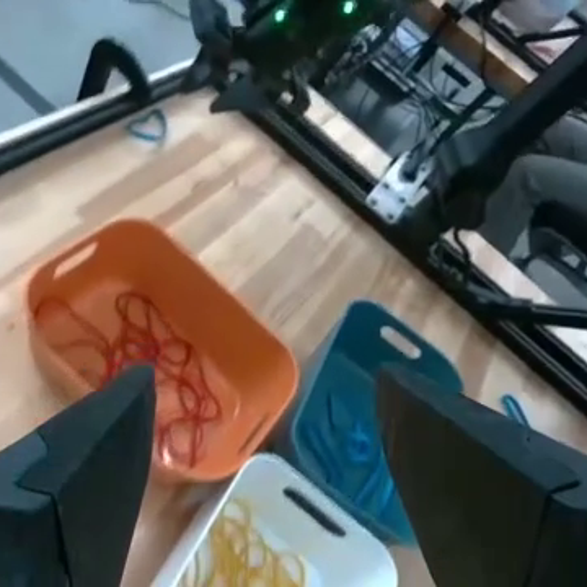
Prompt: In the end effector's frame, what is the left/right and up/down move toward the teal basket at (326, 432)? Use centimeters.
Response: Right 8.9cm and down 24.2cm.

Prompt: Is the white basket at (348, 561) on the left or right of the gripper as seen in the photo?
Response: Right.

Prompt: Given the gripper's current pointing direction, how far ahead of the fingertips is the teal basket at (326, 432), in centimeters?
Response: 34.0cm.

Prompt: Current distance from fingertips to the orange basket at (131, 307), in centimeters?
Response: 39.8cm.

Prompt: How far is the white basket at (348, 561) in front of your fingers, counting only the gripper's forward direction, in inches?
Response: 8.4in.

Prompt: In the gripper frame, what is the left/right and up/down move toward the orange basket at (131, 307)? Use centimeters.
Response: Left 9.8cm and down 12.2cm.

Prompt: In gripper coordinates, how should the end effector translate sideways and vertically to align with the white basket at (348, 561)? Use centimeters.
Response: Right 8.5cm and down 27.2cm.

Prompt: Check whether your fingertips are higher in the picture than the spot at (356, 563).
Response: Yes.

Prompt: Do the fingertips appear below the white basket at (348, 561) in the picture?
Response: No.

